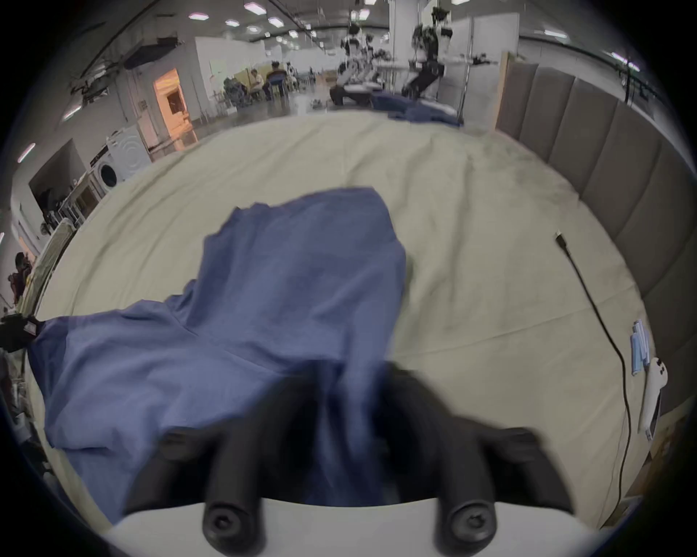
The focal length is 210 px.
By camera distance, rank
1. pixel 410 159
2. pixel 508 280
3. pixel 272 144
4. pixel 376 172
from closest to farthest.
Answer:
pixel 508 280 < pixel 376 172 < pixel 410 159 < pixel 272 144

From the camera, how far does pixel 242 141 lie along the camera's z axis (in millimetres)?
422

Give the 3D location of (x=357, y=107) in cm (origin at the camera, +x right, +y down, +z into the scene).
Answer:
(14.5, -283.6, 266.0)

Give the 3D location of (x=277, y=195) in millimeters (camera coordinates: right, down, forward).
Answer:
(-90, -106, 239)

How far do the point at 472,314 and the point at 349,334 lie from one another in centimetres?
10.0

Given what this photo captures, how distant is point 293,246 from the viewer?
0.560 ft

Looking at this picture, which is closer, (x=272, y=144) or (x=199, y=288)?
(x=199, y=288)

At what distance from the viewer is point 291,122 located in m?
0.513

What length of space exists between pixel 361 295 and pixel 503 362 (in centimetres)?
12.3

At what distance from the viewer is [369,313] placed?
0.131 m

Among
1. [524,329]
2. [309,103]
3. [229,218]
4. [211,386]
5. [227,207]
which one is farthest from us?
[309,103]

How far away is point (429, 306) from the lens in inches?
5.85

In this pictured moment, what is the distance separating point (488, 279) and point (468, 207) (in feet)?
0.365

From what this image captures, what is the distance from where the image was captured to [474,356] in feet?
0.410

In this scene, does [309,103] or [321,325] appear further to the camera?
[309,103]

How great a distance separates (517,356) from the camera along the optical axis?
0.120m

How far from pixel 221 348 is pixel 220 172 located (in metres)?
0.348

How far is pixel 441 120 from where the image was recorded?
1.641 ft

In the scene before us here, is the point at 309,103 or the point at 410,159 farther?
the point at 309,103

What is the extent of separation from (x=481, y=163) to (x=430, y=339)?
39.2 cm

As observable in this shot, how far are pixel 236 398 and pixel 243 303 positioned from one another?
0.066 m

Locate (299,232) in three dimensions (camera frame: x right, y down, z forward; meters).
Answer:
(-0.044, -0.042, 0.179)

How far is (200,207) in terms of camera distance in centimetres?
24.1
